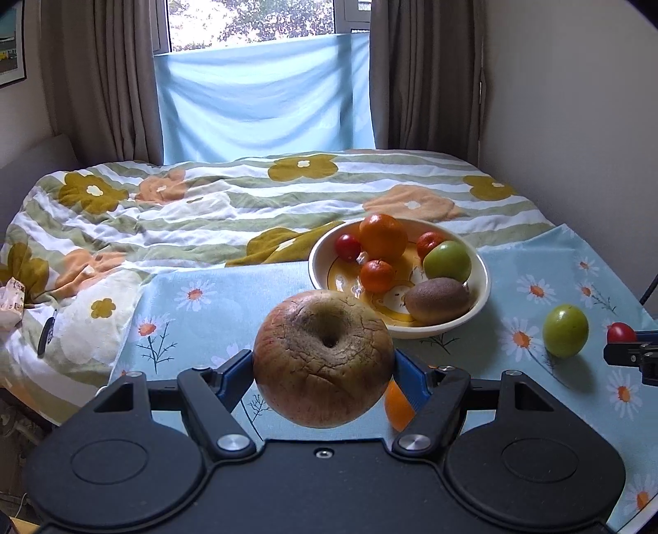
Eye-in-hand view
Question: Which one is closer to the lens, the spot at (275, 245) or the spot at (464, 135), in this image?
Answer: the spot at (275, 245)

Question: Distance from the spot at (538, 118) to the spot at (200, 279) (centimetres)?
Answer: approx. 127 cm

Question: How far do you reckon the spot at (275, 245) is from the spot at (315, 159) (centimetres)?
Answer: approx. 55 cm

